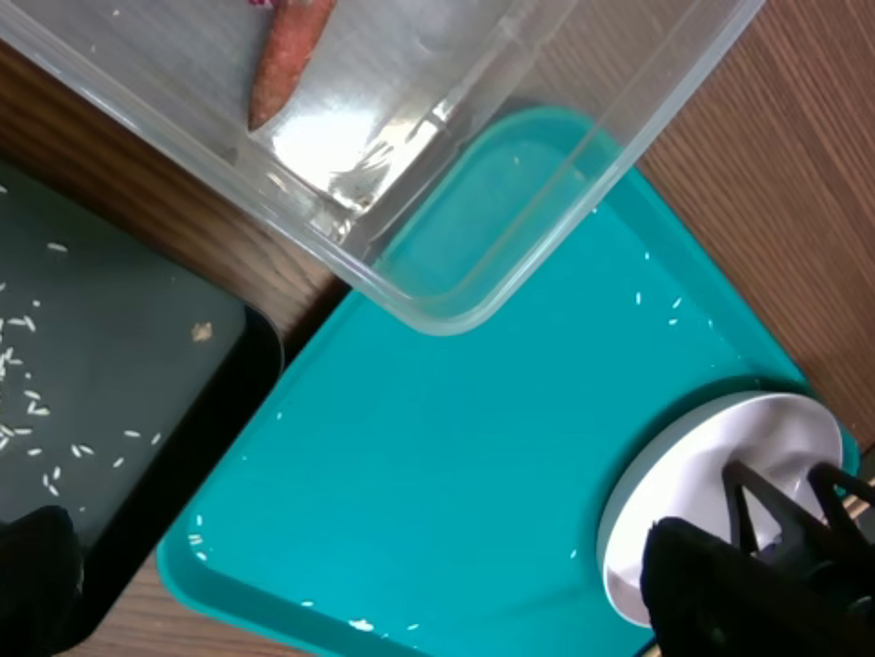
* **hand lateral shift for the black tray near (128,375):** Left 10 cm
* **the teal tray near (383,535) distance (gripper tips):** 25 cm
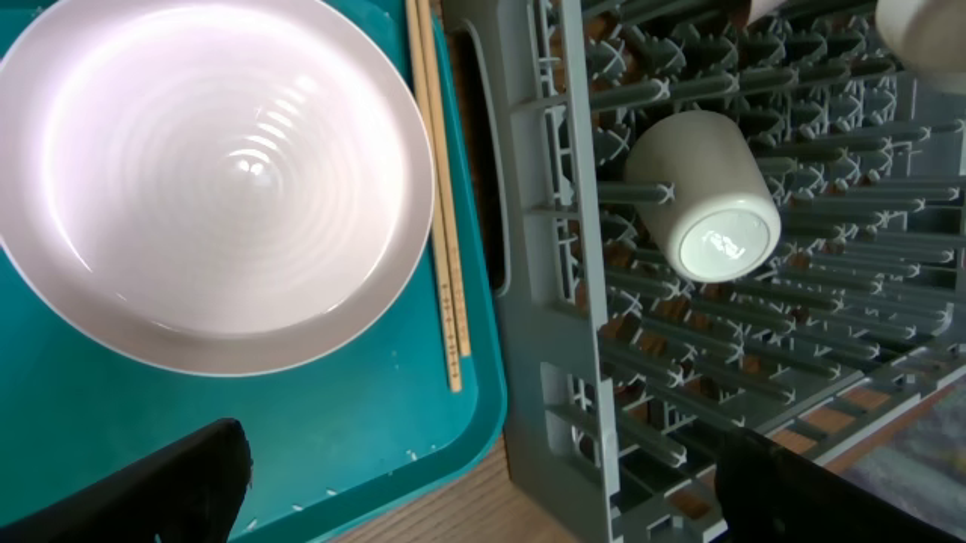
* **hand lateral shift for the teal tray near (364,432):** Left 7 cm
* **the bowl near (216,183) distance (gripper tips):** 21 cm
